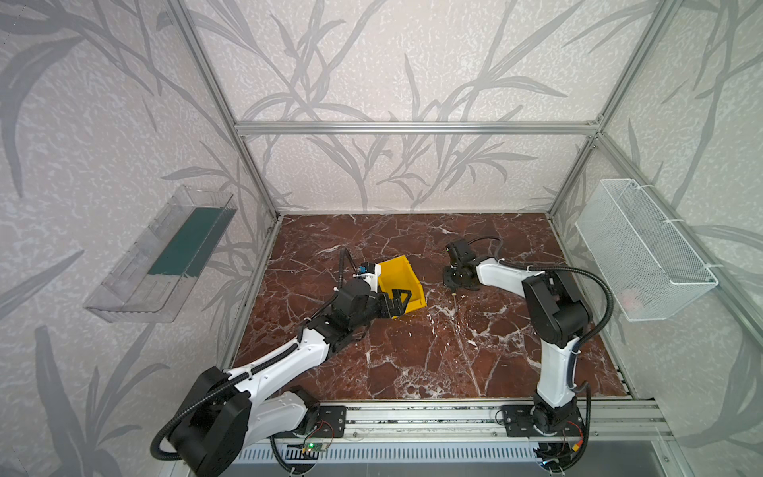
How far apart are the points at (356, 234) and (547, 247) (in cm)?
74.7
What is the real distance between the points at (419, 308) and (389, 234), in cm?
34.7
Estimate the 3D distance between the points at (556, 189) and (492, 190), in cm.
25.8
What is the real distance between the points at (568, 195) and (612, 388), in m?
0.69
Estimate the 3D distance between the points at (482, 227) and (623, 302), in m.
0.55
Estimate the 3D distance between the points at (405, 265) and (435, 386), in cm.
37.7
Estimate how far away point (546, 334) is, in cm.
54.4
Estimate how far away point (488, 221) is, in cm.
121.4
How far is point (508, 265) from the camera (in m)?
0.66
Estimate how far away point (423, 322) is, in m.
0.93
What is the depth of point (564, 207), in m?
1.21
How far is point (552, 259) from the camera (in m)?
1.09
